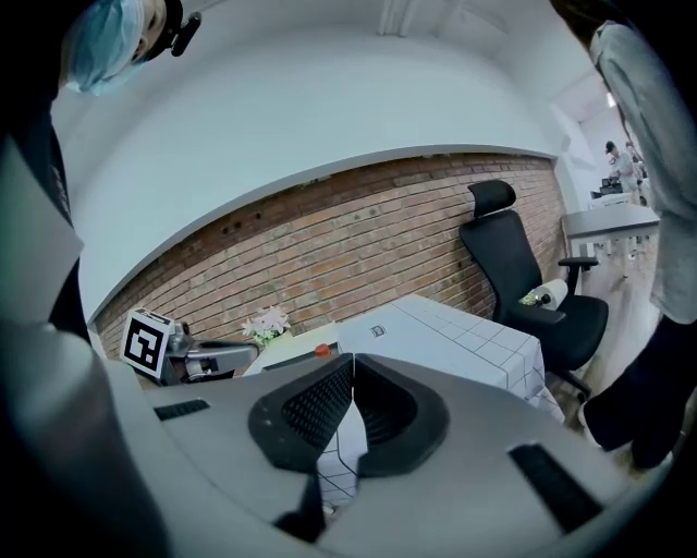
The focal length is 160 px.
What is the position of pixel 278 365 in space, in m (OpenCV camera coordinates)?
(-0.210, 0.264, 0.426)

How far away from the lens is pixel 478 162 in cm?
82.0

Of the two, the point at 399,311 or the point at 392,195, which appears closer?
the point at 399,311

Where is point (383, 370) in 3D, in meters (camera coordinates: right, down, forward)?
(0.018, 0.051, 0.081)

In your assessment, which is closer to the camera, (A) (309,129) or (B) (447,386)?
(B) (447,386)

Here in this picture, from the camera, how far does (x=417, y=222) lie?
80.2 cm

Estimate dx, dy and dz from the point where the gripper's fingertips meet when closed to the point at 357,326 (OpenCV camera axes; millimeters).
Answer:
(40, 157, 559)

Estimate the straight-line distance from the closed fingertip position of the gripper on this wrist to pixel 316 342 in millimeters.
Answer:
411

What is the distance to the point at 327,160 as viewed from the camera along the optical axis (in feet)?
2.007

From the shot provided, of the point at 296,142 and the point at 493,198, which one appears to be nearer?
the point at 296,142

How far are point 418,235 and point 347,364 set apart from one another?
0.838 meters

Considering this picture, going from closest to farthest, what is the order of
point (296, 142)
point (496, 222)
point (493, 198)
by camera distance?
point (296, 142) → point (493, 198) → point (496, 222)

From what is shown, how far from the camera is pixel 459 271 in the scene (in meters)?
0.834

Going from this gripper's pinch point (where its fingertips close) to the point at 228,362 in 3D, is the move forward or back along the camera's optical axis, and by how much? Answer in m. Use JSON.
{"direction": "forward", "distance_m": 0.077}

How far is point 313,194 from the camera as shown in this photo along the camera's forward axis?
0.748m

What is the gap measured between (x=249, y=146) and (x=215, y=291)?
738mm

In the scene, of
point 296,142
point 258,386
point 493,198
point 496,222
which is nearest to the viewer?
point 258,386

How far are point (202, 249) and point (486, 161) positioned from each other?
189.2 centimetres

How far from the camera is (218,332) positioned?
73.8 centimetres

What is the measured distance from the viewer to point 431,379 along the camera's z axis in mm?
69

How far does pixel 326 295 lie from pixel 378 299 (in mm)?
257

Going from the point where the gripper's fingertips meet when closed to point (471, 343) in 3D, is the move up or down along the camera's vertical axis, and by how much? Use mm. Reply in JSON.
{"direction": "down", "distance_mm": 102}

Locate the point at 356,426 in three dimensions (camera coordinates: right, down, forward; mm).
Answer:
(12, 260, 225)

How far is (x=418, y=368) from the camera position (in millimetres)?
82

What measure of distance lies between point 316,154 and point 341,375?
789mm

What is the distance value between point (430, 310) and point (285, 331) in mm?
593

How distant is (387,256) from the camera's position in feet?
2.610
